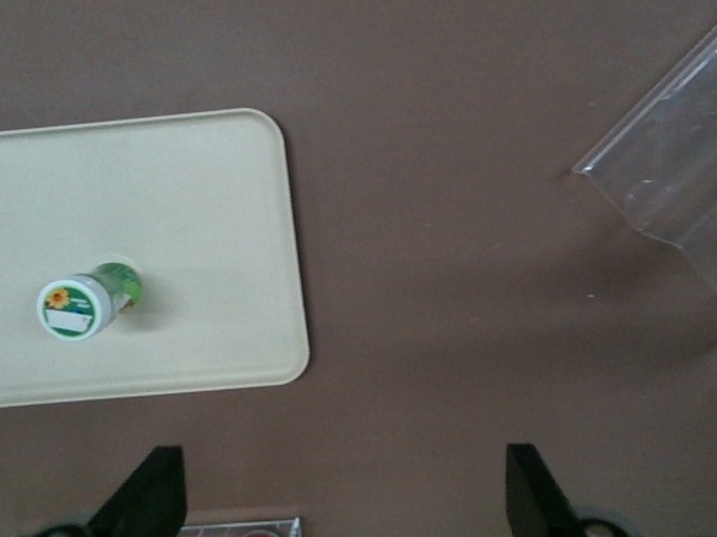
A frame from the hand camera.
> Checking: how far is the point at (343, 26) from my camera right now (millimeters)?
491 mm.
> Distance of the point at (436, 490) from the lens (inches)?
22.8 in.
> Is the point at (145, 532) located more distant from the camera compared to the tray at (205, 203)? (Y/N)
N.
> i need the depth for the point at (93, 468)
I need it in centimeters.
59.1 cm.
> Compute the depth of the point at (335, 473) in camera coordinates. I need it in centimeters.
58.0 cm.
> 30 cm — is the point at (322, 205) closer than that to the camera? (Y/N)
N.
